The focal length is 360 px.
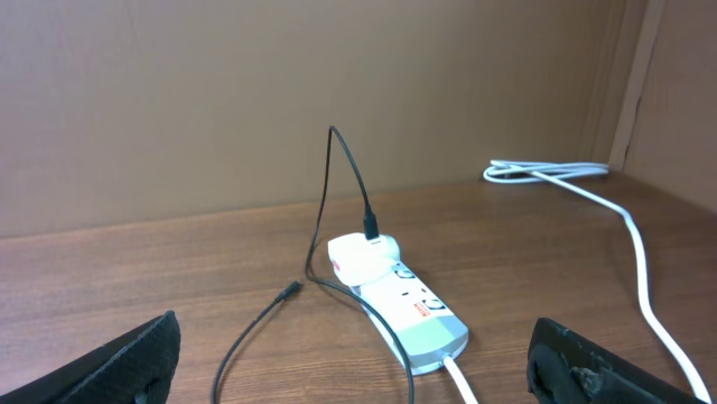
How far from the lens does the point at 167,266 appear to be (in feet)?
1.572

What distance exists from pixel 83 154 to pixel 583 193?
30.62 inches

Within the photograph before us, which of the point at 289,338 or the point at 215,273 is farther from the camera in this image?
the point at 215,273

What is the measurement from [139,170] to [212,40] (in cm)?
23.8

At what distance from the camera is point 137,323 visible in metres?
0.383

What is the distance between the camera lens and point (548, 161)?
665 millimetres

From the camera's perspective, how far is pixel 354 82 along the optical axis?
56.6cm

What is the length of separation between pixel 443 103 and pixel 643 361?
432 mm

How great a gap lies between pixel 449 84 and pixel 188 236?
47.3cm

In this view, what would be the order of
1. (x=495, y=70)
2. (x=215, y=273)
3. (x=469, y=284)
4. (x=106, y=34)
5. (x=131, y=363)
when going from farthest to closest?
1. (x=495, y=70)
2. (x=106, y=34)
3. (x=215, y=273)
4. (x=469, y=284)
5. (x=131, y=363)

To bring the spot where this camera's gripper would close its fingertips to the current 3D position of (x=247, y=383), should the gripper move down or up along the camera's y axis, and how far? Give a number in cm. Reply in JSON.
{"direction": "down", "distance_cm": 11.8}

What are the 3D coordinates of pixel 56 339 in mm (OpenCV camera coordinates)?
(-307, 142, 370)

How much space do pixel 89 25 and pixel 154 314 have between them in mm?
403

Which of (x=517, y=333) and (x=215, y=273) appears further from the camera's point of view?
(x=215, y=273)

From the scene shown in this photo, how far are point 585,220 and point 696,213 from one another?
14.6 cm

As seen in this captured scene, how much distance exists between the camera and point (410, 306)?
33.3cm

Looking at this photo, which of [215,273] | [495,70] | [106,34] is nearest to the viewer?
[215,273]

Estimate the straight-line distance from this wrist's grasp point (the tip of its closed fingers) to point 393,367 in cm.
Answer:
23.7

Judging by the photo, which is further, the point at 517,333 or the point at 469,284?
the point at 469,284

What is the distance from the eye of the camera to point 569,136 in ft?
2.126

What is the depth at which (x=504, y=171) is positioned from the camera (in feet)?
2.078

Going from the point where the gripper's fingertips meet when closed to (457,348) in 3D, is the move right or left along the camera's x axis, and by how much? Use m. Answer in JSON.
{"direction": "right", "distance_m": 0.086}

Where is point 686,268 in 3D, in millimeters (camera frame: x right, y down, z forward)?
(357, 73, 387)

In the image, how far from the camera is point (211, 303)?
40.3cm

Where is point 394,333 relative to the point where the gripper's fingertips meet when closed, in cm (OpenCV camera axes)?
(3.4, 7.7, 21.2)

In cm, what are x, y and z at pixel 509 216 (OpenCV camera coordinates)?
(22.3, 2.1, 52.5)

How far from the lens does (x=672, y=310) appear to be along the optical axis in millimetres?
336
